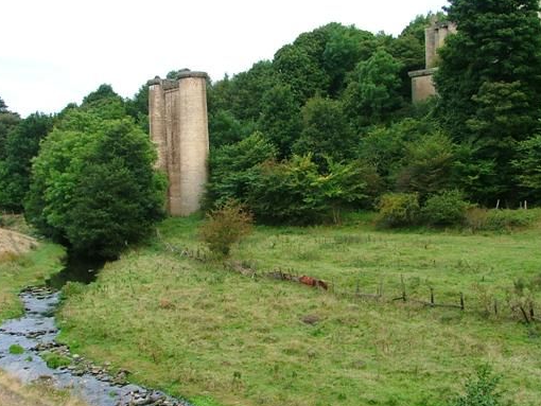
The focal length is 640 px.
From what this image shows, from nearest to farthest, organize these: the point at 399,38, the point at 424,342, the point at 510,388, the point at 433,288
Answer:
the point at 510,388 → the point at 424,342 → the point at 433,288 → the point at 399,38

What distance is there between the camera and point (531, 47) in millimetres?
35910

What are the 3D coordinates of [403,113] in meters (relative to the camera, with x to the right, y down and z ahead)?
(10.42, -6.97, 49.67)

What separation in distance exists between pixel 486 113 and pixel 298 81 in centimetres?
2383

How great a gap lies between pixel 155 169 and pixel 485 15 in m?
26.9

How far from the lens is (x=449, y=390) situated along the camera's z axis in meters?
15.1

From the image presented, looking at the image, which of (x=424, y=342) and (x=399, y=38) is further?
(x=399, y=38)

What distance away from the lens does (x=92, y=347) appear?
21.1m

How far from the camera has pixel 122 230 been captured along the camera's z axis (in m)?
41.0

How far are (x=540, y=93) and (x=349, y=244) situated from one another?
15275mm

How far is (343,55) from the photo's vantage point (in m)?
58.9

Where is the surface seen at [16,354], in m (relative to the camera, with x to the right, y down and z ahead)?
(-8.20, 4.90, 20.84)

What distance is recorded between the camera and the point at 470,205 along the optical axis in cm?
3489

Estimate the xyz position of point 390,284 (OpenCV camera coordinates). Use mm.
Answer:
(4572, 3101, 24059)

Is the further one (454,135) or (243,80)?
(243,80)

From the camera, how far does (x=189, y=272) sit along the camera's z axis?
3066 centimetres

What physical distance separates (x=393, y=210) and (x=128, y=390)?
22.6 meters

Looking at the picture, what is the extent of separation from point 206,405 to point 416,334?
681 centimetres

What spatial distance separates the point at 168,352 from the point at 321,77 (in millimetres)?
43262

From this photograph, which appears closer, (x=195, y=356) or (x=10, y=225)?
(x=195, y=356)

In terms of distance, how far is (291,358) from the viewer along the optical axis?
17.9m

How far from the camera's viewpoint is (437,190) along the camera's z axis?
3675 centimetres

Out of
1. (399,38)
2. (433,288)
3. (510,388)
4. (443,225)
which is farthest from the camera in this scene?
(399,38)
